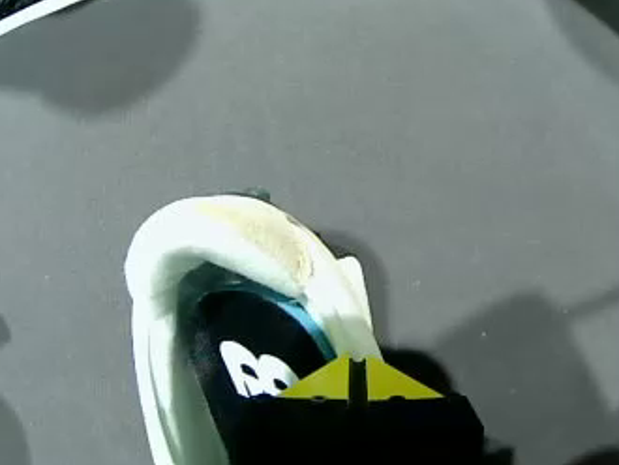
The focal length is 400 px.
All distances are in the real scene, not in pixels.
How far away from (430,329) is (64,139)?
0.886 ft

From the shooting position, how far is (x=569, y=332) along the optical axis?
0.183 meters

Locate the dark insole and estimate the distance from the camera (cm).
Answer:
(250,366), 12.1 cm

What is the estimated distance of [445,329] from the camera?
191 mm

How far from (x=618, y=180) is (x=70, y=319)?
360 millimetres

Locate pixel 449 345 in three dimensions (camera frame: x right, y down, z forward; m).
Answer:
(0.070, 0.059, 0.189)

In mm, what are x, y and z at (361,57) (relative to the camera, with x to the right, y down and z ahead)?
(31, -114, 240)

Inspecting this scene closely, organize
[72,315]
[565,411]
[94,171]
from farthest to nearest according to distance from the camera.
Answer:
[94,171], [72,315], [565,411]

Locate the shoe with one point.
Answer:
[194,310]

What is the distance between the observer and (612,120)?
8.45 inches

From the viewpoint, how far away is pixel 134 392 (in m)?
0.195

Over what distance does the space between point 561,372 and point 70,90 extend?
15.09 inches

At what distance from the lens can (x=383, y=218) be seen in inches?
8.25

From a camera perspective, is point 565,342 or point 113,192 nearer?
point 565,342

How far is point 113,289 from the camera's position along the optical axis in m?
0.211

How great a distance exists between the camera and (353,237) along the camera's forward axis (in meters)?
0.208

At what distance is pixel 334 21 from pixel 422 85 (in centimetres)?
8.0

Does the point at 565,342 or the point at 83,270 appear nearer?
the point at 565,342

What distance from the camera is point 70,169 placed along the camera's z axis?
235 mm
